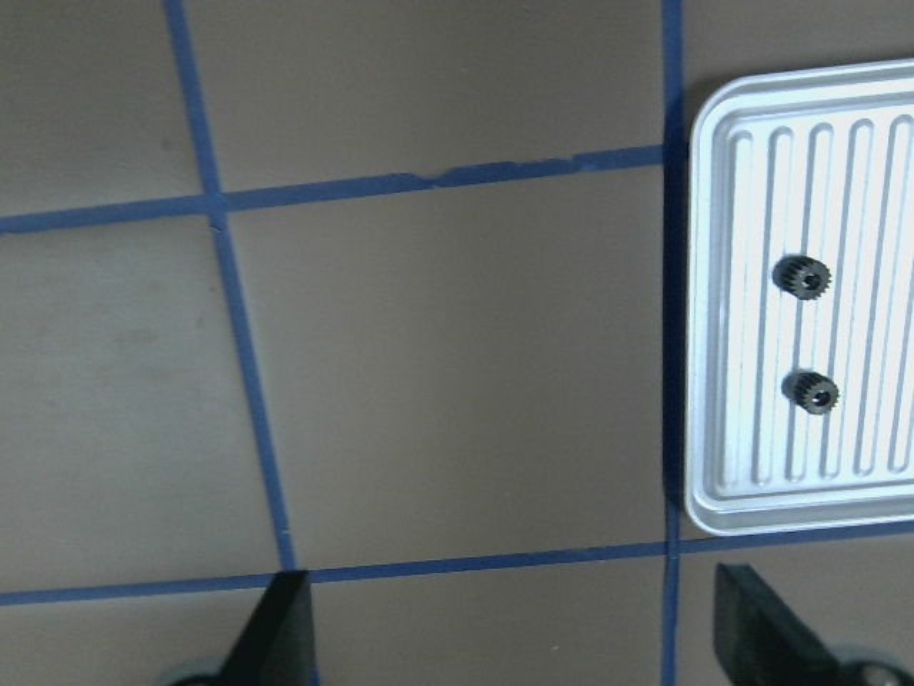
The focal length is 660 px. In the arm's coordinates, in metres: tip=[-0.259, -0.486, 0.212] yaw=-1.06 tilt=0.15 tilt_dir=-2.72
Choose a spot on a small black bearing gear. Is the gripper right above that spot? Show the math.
Small black bearing gear: at (801, 275)
Where the gripper would land: (486, 341)
Offset right in the picture: about 0.169 m
Offset up in the picture: about 0.036 m
Picture right, in the arm's axes = (cos(yaw), sin(yaw)) = (cos(-1.06), sin(-1.06)) = (0.489, -0.872)
Picture up, in the arm's axes = (-sin(yaw), cos(yaw)) = (0.872, 0.489)
Move = offset right * picture right + offset up * picture up = 0.169 * (0.489, -0.872) + 0.036 * (0.872, 0.489) = (0.114, -0.130) m
Target = tip + move = (-0.259, -0.486) + (0.114, -0.130) = (-0.145, -0.616) m
Distance to move = sqrt(0.114^2 + (-0.130)^2) = 0.173 m
Lined up (within 0.02 m)? 0.173 >= 0.02, so no
